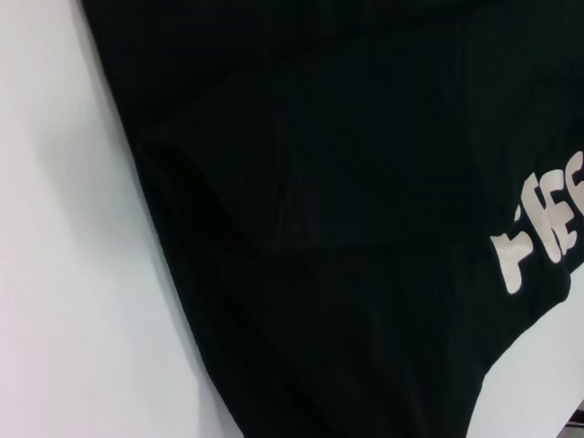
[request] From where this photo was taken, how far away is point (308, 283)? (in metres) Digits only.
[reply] 0.214
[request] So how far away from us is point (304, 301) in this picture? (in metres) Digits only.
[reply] 0.212
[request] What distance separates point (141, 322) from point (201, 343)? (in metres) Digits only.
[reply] 0.023
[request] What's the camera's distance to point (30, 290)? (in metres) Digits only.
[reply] 0.146
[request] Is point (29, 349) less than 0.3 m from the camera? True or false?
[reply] True
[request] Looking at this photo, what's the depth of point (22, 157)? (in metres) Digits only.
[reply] 0.147
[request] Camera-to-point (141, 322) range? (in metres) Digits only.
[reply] 0.167
